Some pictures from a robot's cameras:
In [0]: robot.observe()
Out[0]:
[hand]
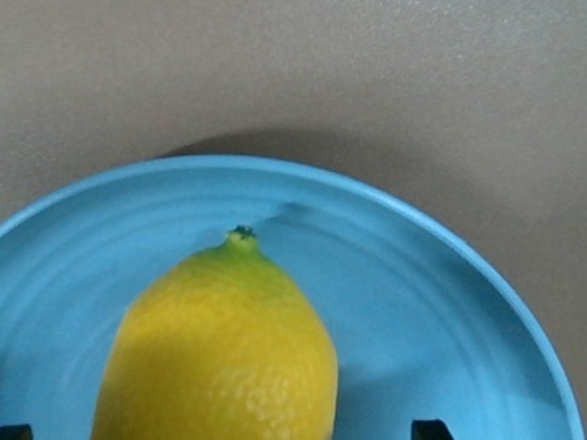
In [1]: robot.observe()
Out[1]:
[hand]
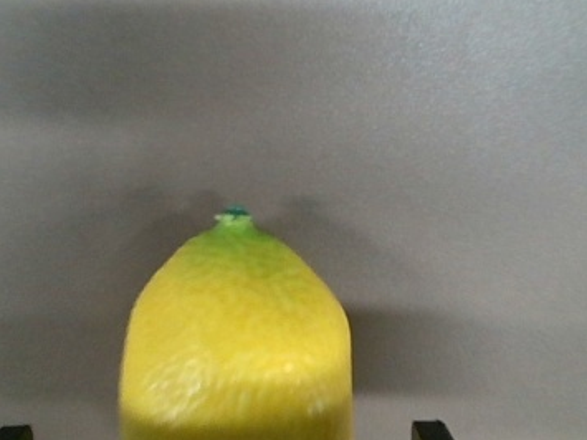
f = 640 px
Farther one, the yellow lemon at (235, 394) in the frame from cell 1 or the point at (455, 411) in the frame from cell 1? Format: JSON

{"result": "point at (455, 411) in the frame from cell 1"}

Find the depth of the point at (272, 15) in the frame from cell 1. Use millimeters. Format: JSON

{"result_mm": 160}

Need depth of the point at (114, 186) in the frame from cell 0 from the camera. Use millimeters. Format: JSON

{"result_mm": 163}

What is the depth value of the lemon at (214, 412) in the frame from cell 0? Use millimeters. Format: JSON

{"result_mm": 134}

